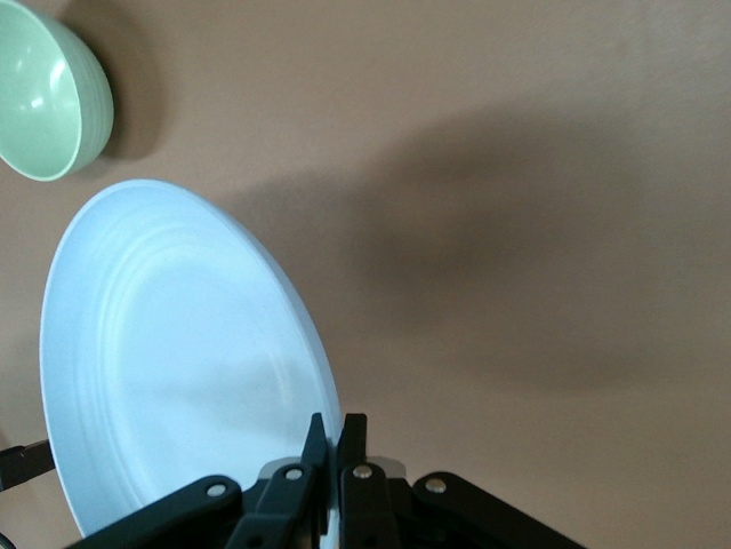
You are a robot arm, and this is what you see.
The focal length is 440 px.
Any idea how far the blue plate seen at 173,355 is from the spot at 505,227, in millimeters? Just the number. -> 217
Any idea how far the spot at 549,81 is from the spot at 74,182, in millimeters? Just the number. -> 439
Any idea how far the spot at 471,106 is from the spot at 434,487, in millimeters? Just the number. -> 241
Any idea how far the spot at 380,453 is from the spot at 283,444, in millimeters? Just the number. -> 236
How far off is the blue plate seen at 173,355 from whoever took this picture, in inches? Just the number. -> 8.3
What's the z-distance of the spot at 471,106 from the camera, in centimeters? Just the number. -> 28.1
